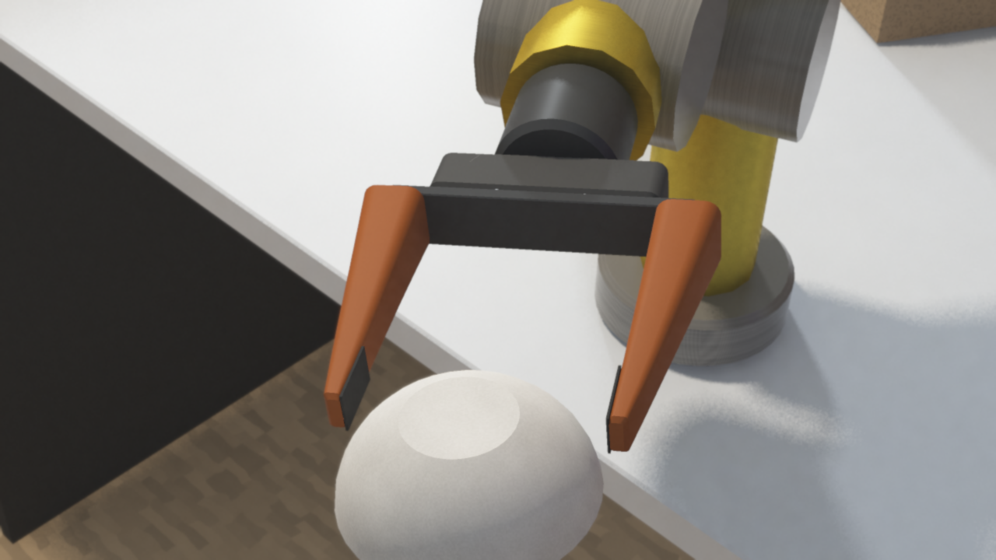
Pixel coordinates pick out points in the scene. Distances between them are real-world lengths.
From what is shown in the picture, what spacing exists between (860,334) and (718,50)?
0.775 feet

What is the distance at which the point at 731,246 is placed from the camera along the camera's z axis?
2.696 ft

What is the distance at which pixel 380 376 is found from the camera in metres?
1.882

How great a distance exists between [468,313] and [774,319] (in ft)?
0.569

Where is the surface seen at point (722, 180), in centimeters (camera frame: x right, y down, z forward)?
(11.6, -5.2, 78.9)

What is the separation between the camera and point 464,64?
1.074 m

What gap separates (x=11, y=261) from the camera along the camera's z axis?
1.470 metres

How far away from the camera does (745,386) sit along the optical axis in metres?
0.839

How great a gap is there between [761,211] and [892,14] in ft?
1.123

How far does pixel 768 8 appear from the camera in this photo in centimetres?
72.6

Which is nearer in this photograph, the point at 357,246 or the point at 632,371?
the point at 632,371

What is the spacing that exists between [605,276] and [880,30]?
370 millimetres

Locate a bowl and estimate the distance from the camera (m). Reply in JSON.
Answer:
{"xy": [468, 474], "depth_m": 0.451}

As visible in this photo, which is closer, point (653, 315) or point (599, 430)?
point (653, 315)

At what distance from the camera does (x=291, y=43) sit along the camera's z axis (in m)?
1.088

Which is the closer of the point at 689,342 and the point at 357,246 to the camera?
the point at 357,246

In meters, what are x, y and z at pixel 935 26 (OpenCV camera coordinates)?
(0.320, -0.186, 1.111)

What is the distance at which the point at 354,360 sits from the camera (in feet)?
1.666
